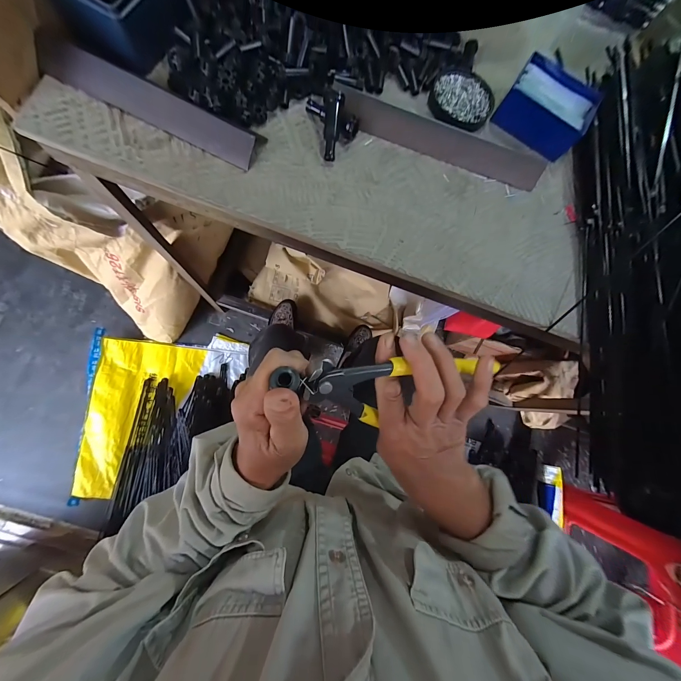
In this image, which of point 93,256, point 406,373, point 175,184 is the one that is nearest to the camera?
point 406,373

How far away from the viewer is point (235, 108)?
13.03 inches

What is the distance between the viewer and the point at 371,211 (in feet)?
1.16

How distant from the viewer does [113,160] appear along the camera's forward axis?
321 mm

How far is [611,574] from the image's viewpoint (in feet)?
3.69

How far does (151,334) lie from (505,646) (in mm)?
1150

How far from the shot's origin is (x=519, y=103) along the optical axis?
382mm

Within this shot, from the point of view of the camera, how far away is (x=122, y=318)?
3.530ft

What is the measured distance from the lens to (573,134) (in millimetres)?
383

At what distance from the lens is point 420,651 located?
0.17 m

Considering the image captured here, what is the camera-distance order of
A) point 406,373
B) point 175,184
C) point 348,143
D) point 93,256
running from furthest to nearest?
point 93,256 → point 348,143 → point 175,184 → point 406,373

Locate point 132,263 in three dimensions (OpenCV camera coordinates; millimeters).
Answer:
(-489, -180, 699)

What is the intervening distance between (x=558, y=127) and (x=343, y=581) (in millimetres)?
556

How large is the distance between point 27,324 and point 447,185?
1.38 metres

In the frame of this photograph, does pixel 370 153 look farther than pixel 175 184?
Yes

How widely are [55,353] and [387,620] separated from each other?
4.374 feet

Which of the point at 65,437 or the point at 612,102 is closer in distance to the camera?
the point at 612,102

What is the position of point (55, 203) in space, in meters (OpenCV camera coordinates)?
(-0.488, -0.235, 0.509)

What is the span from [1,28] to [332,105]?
320mm

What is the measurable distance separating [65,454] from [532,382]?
5.192 feet

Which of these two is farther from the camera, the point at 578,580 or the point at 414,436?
the point at 578,580

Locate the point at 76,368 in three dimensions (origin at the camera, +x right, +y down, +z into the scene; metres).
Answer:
(-0.945, 0.099, 1.062)

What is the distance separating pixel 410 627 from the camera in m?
0.18
